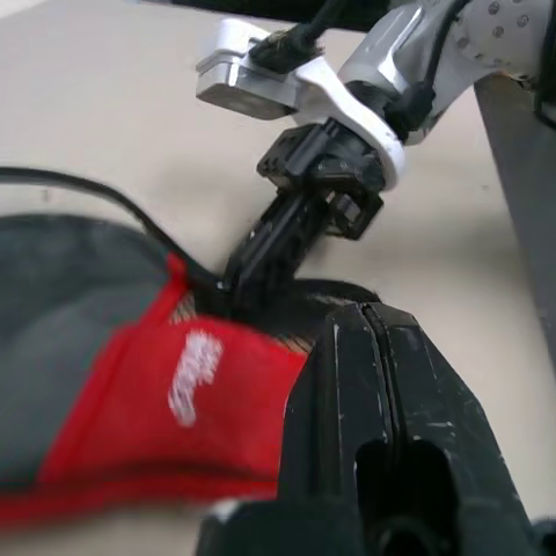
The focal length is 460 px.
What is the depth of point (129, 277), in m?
0.248
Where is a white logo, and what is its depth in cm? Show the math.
Pixel: (195, 370)
Opposite edges: (178, 423), (207, 335)
Size in the image = √((207 − 178)² + (423 − 335)²) = 93 px
True size ≈ 4.0 cm
Distance = focal length × true size ÷ size in the image = 460 × 4.0 ÷ 93 = 19.8 cm
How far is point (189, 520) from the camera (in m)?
0.174
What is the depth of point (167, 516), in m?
0.176
